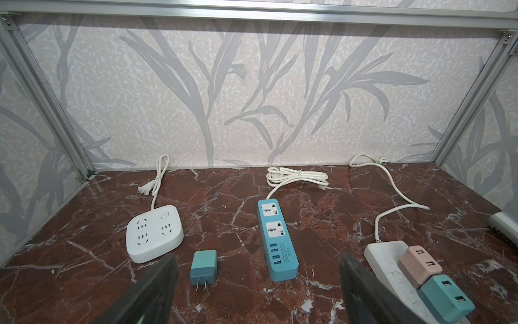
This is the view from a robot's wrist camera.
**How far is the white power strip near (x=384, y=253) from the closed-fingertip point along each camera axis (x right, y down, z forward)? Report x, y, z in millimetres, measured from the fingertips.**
[233, 109, 241]

